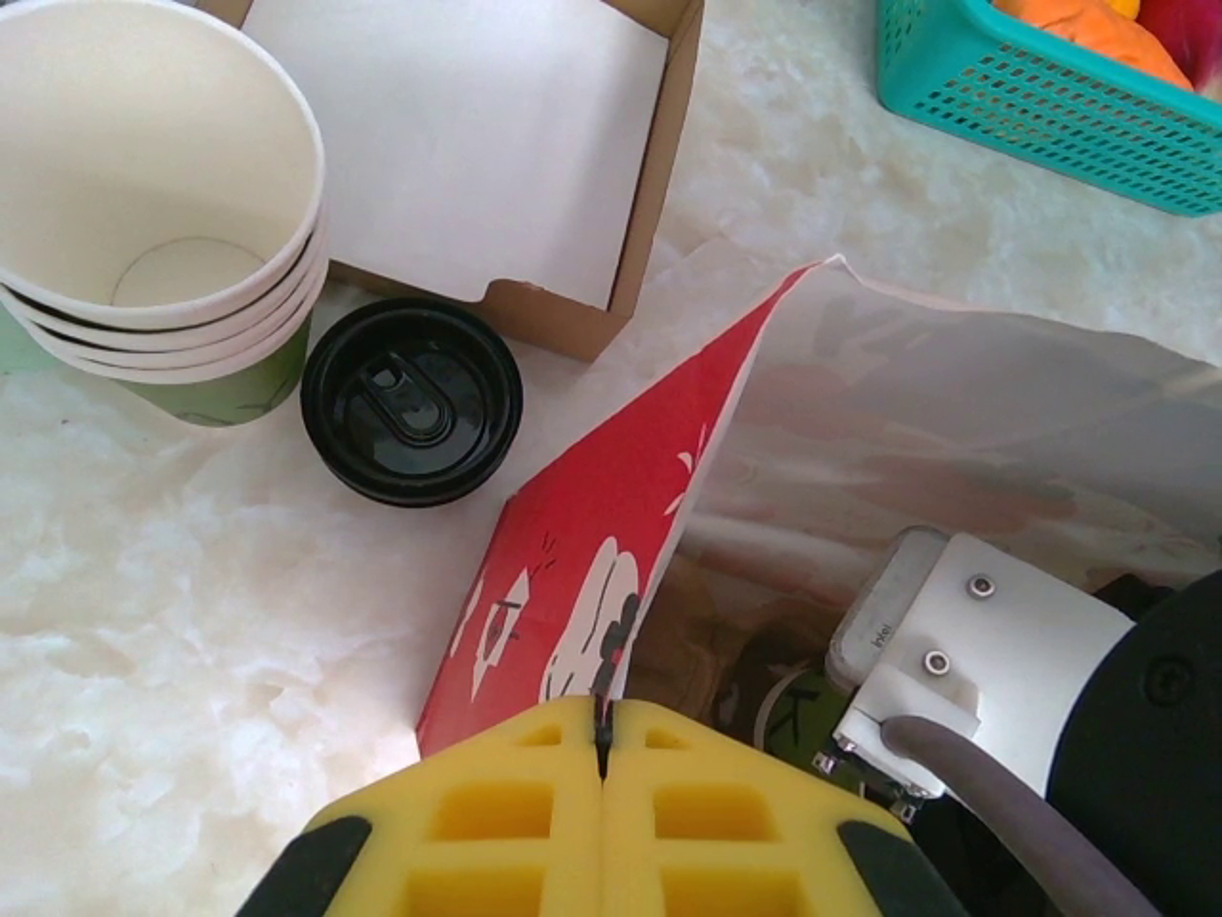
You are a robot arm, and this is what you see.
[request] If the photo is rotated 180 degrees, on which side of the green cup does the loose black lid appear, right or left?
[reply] right
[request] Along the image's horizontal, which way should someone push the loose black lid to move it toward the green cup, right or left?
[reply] right
